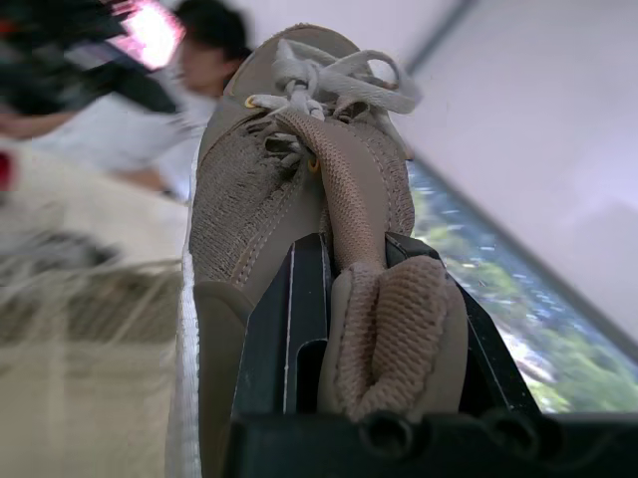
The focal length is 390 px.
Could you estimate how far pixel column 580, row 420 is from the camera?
Roughly 2.0 inches
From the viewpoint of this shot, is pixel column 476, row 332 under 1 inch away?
Nope
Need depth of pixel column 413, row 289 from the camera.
Roughly 2.5 inches
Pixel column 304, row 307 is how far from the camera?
Roughly 2.7 inches
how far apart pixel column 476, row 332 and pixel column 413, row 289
Roughly 0.6 inches
